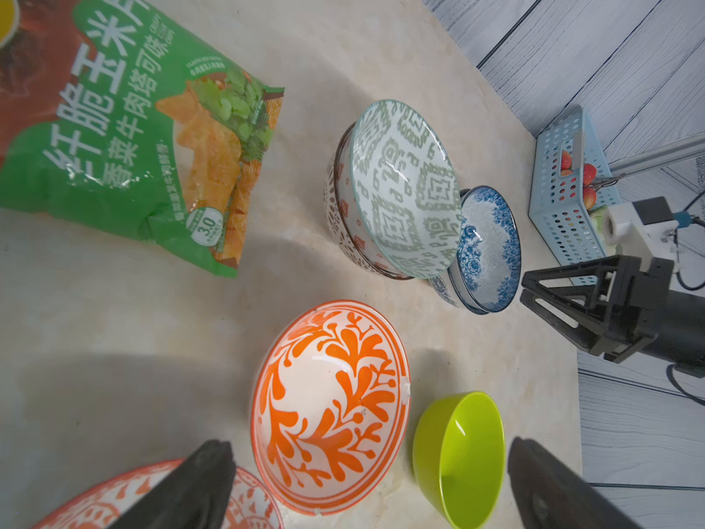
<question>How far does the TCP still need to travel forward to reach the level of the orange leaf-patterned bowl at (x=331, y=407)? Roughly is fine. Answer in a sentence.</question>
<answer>The approach-axis offset between the TCP and the orange leaf-patterned bowl at (x=331, y=407) is 0.09 m.</answer>
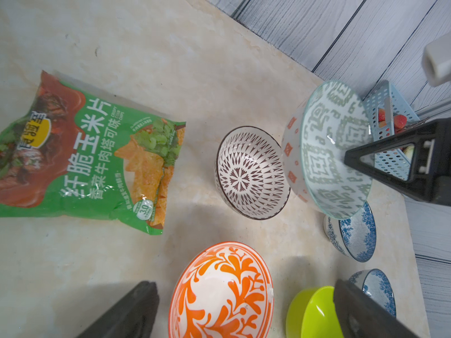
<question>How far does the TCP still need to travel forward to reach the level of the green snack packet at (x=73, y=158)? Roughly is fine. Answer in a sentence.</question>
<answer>The approach-axis offset between the TCP and the green snack packet at (x=73, y=158) is 0.09 m.</answer>
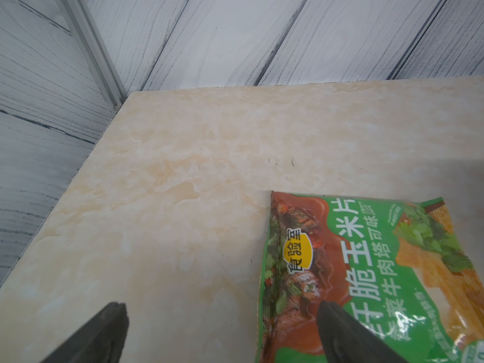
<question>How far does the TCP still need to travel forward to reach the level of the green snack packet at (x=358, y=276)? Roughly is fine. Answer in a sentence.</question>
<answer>The approach-axis offset between the TCP and the green snack packet at (x=358, y=276) is 0.03 m.</answer>
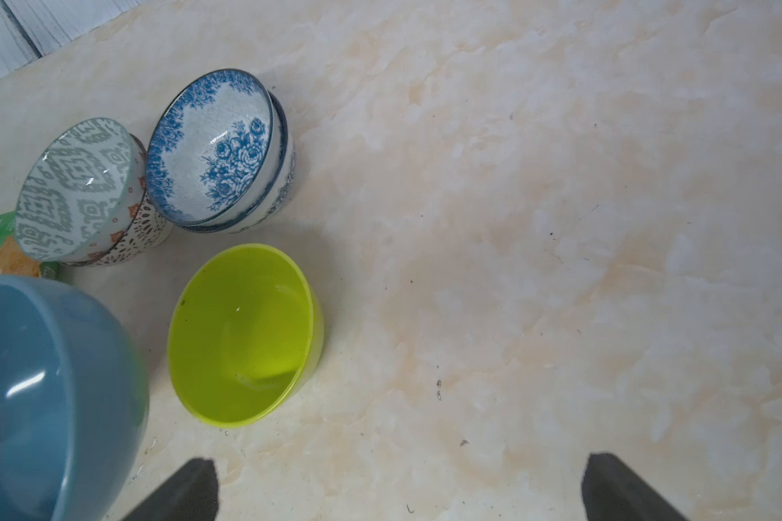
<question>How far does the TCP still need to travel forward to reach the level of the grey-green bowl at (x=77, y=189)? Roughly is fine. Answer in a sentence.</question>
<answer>The approach-axis offset between the TCP and the grey-green bowl at (x=77, y=189) is 0.25 m.</answer>
